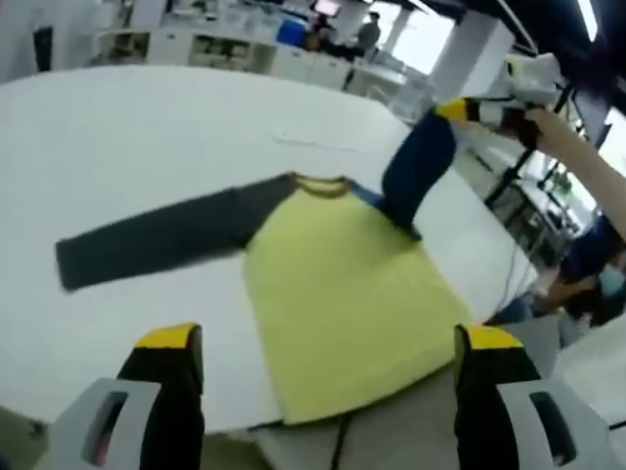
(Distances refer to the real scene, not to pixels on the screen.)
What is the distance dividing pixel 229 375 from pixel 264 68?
275.6 centimetres

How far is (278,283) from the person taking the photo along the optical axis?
360 mm

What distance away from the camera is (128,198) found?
0.36 meters

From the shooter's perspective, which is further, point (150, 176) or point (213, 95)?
point (213, 95)

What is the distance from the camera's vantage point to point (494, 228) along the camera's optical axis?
0.73 metres

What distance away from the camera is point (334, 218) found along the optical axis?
1.610 ft

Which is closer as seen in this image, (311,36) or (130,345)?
(130,345)

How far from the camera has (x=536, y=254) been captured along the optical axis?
5.278 ft

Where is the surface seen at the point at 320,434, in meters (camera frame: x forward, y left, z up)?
(0.237, -0.005, -0.226)

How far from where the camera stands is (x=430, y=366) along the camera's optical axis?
33.3 centimetres

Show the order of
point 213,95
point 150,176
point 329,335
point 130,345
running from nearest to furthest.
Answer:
point 130,345
point 329,335
point 150,176
point 213,95

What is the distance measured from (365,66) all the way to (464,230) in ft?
8.84

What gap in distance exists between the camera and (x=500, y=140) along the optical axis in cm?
380.1

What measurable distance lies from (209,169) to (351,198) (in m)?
0.30

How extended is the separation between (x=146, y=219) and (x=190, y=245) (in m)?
0.09

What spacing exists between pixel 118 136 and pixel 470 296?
83.5 centimetres

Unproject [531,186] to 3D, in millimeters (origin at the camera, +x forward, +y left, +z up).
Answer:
(861, -962, 193)

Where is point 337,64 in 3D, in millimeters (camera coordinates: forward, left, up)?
(2214, -230, 1671)

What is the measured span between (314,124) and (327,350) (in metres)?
0.68

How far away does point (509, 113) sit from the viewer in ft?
0.81

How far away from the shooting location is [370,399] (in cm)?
27.9

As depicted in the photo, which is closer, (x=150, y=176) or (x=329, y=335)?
(x=329, y=335)

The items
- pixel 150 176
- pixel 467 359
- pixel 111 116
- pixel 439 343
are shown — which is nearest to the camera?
pixel 467 359
